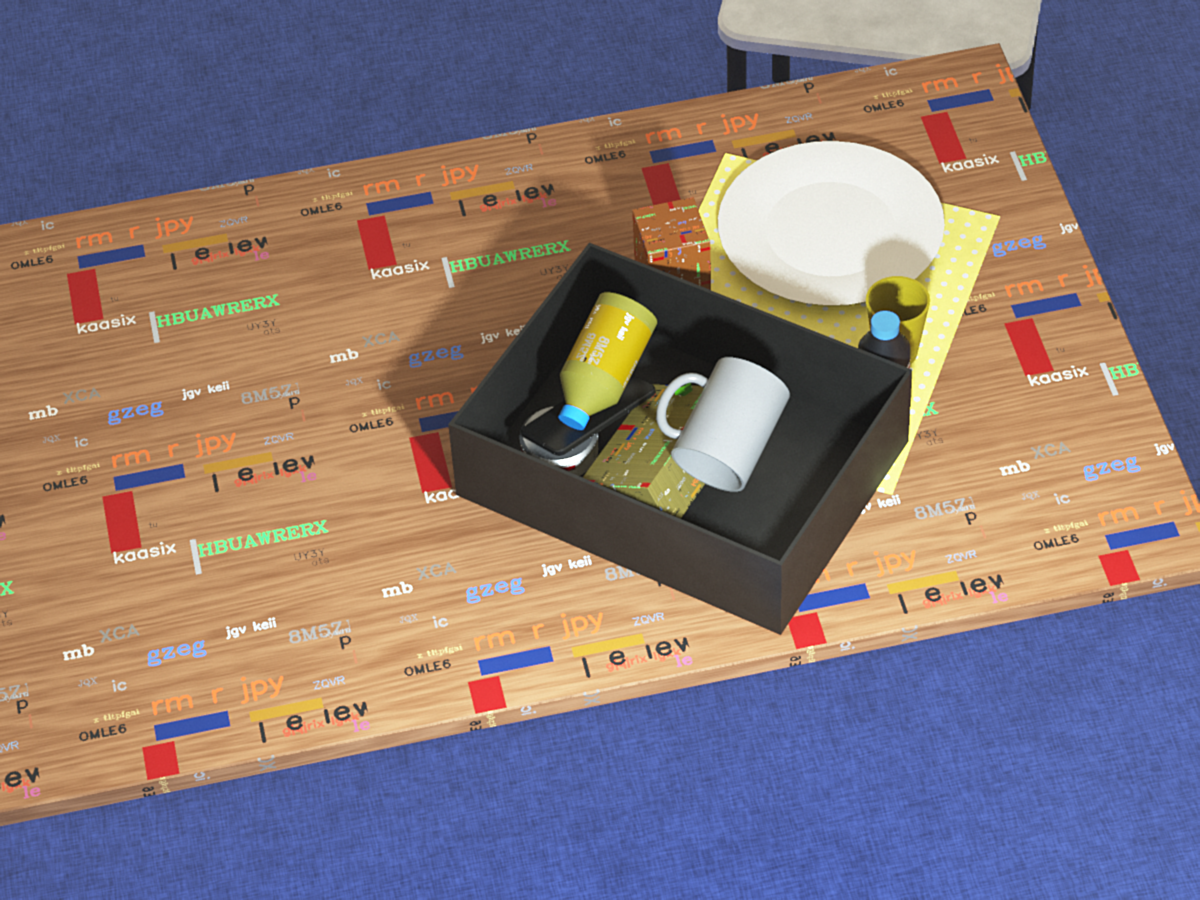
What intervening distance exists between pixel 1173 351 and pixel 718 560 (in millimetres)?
1579

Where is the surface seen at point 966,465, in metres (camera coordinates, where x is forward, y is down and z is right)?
(3.608, 0.017, 0.400)

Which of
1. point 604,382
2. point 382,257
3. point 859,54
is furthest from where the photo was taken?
point 859,54

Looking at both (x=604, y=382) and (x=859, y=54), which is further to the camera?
(x=859, y=54)

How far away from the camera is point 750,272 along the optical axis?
3.779m

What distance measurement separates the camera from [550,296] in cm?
362.5

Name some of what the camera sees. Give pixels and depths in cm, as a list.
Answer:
- mug (725,422): 345.1 cm

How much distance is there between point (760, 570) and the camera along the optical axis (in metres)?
3.402

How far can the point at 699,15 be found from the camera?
5.306 m

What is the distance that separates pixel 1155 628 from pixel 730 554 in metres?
1.260

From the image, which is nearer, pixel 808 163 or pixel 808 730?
pixel 808 163

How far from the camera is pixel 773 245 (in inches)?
150.38

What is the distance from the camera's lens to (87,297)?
381.6 centimetres

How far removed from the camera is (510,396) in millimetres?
3626

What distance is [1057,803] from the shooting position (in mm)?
4323

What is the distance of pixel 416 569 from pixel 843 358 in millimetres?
514

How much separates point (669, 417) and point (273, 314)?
0.521m

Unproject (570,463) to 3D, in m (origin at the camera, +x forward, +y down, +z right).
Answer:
(3.583, 0.015, -0.032)
